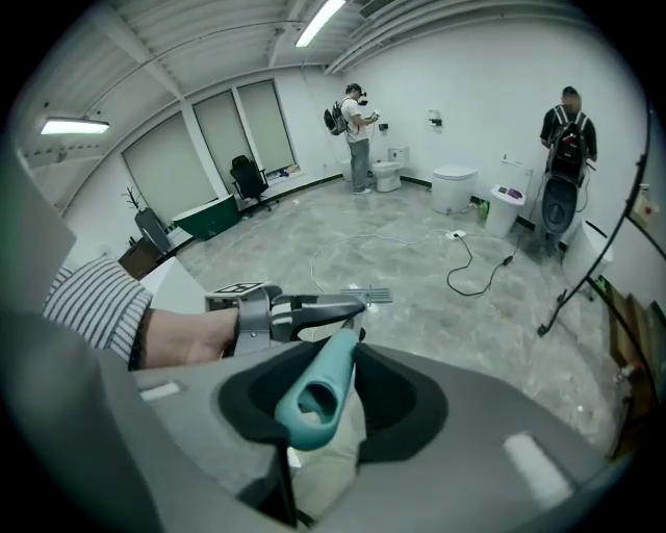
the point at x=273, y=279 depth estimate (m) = 1.3
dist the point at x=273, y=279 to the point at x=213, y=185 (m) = 2.9
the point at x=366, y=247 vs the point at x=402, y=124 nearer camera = point at x=366, y=247
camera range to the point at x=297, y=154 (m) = 3.0
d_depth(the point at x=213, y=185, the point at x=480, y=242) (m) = 1.4
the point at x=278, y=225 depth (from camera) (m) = 2.2
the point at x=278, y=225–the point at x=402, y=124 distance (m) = 2.7
